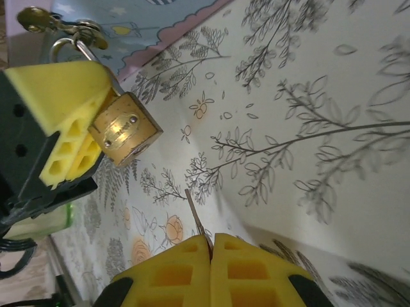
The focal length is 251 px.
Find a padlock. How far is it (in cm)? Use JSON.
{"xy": [125, 129], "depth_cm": 12.2}
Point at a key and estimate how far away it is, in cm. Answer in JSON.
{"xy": [196, 219], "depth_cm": 12.2}
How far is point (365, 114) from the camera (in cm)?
6.6
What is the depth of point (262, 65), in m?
0.093
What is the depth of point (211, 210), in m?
0.116
